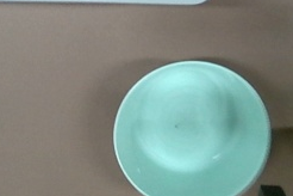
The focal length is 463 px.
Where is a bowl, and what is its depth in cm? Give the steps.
Pixel: (189, 135)
Edge pixels: (113, 136), (270, 136)
Apparent size = 270 - 113 = 157 px
Actual size ≈ 12.2 cm
Distance from the camera = focal length · actual size / apparent size = 463 · 12.2 / 157 = 36.0 cm
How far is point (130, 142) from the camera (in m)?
0.382
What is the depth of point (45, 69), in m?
0.392
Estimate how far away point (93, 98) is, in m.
0.395
